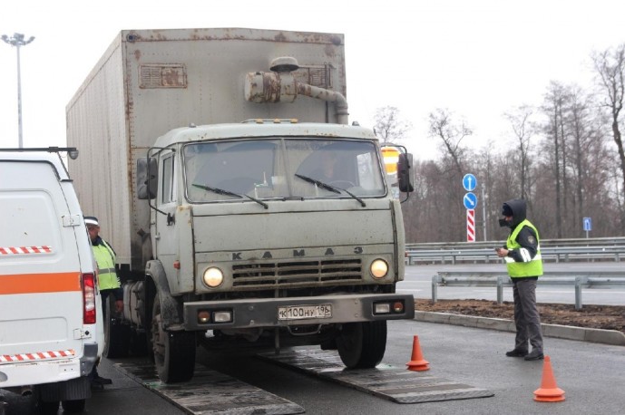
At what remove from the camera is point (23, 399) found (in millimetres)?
9882

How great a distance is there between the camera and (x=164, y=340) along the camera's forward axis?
9.99 metres

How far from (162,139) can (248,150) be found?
4.39ft

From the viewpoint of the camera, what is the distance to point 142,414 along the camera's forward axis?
8.66 meters

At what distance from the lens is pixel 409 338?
47.6 feet

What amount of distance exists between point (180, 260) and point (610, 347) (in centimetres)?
589

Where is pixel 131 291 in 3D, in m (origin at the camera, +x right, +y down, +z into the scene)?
(-2.24, 1.04, 11.99)

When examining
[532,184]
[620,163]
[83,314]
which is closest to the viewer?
[83,314]

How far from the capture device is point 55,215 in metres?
7.49

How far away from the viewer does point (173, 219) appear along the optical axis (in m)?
9.55

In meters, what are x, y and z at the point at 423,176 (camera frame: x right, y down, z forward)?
(7.56, -2.14, 66.32)

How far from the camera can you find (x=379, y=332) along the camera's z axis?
1035cm

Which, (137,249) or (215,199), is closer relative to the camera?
(215,199)

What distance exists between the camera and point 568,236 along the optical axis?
5701 centimetres

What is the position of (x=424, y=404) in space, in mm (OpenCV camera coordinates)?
(989, 1735, 8533)

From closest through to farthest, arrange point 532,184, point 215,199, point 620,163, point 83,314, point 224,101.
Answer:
point 83,314, point 215,199, point 224,101, point 620,163, point 532,184

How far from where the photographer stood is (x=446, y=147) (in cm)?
5894

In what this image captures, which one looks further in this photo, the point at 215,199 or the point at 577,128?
the point at 577,128

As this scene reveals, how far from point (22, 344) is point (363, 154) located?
13.8 feet

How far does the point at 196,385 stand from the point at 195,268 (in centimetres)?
153

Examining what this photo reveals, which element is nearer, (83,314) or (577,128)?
(83,314)

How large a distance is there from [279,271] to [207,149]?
1.47m

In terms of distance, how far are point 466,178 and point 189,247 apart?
2243cm
